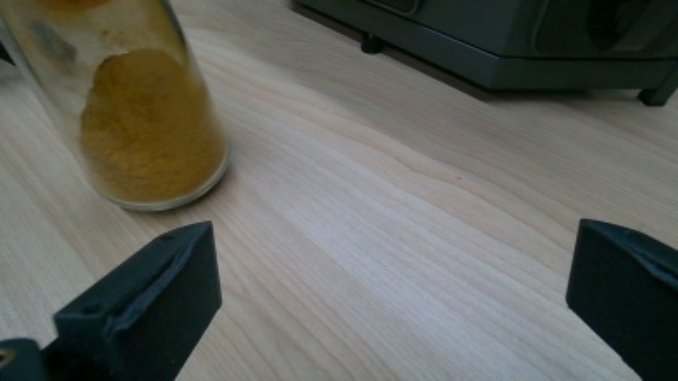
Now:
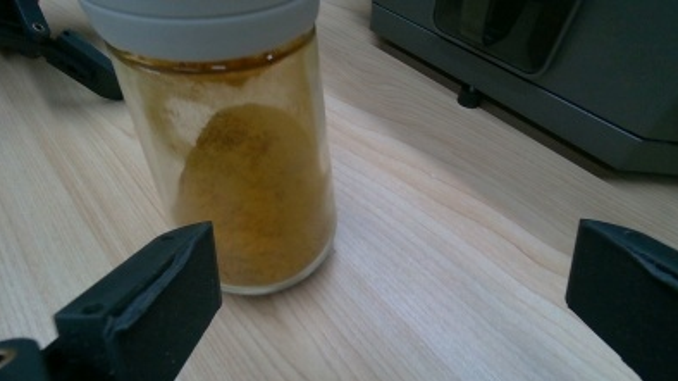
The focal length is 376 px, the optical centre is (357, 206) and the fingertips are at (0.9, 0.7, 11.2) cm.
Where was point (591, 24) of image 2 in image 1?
out of view
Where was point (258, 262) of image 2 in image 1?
[155, 179]
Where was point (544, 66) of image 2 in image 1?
[415, 2]
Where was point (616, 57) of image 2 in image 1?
out of view
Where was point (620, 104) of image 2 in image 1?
[477, 27]
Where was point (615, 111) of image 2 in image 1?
[474, 34]
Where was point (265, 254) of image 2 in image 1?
[161, 172]
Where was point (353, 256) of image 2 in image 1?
[250, 177]
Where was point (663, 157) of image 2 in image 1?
[523, 73]
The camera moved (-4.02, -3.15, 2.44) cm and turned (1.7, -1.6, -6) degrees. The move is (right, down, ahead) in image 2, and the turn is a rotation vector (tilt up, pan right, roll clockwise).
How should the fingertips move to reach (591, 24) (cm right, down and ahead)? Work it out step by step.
Same point in image 1: out of view, so can't triangulate
Estimated depth ≈ 15.3 cm
Right of the camera = (x - centre x) * depth / focal length = (591 - 357) * 15.3 / 376 = 9.5 cm
Down from the camera = (y - centre y) * depth / focal length = (24 - 206) * 15.3 / 376 = -7.4 cm
Offset = (right, down, depth) - fingertips = (9.5, -7.4, 15.3) - (0.9, 0.7, 11.2) = (8.6, -8.1, 4.1) cm
Would the fingertips close on that exact spot? no
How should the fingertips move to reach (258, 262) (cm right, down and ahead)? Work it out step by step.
Same point in image 1: (155, 179)
Lens distortion: small
Corrected for the turn = (155, 179) rotated by (-1.7, 1.6, 6) degrees = (172, 170)
Shift in y = 170 - 262 = -92 px
Pixels from centre = 170 - 206 = -36 px
Depth = (focal length * move down - pixels from centre * move ahead) / shift = (376 * (-3.15) - (-36) * 2.44) / (-92) = (-1184.4 - (-87.84)) / (-92) = -1096.56 / (-92) = 11.9 cm
Right of the camera = (x - centre x) * depth / focal length = (258 - 357) * 11.9 / 376 = -3.1 cm
Down from the camera = (y - centre y) * depth / focal length = (262 - 206) * 11.9 / 376 = 1.8 cm
Offset = (right, down, depth) - fingertips = (-3.1, 1.8, 11.9) - (0.9, 0.7, 11.2) = (-4.0, 1.1, 0.7) cm
Would the fingertips close on that exact spot? maybe
